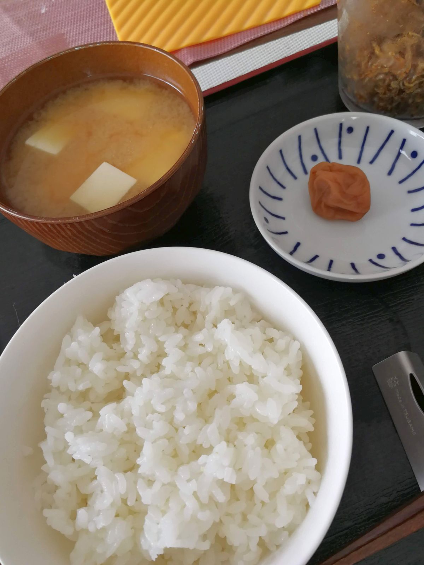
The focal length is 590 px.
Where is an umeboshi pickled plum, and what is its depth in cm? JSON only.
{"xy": [339, 191], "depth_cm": 26.8}
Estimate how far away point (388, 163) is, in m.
0.291
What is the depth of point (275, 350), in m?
0.218
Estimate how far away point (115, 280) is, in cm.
22.8
